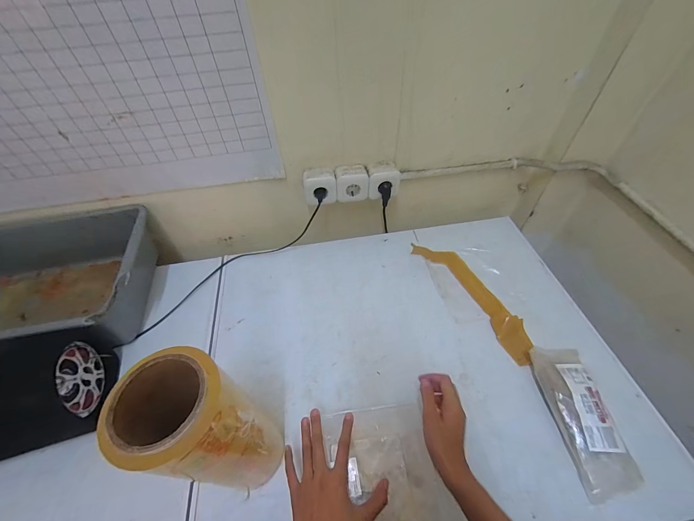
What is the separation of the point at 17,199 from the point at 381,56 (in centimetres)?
86.9

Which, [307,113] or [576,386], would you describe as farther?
[307,113]

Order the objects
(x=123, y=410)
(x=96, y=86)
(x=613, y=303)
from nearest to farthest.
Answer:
(x=123, y=410) < (x=96, y=86) < (x=613, y=303)

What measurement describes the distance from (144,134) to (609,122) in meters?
1.03

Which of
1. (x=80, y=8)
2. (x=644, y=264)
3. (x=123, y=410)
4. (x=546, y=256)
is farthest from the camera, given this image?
(x=546, y=256)

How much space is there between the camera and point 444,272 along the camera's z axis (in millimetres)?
752

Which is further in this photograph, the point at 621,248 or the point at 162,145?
the point at 621,248

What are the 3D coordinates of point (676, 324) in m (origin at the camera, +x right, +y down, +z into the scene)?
(0.772, 0.150, 0.701)

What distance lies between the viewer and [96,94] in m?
0.56

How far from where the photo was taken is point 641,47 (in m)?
0.58

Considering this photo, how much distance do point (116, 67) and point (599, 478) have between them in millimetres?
1047

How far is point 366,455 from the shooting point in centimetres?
45.3

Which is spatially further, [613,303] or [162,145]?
[613,303]

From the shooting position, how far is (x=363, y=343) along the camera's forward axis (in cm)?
63.6

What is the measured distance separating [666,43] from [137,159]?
3.555ft

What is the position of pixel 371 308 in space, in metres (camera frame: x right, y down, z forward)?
(0.055, 0.110, 0.686)

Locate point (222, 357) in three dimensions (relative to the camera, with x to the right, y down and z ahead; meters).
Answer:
(-0.258, 0.202, 0.622)

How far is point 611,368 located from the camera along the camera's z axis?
591mm

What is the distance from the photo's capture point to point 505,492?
47.2 cm

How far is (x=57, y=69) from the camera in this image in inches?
20.59

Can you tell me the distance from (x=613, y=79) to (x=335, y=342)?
0.81 m

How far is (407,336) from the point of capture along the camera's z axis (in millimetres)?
639

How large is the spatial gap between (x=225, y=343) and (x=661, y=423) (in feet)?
2.71
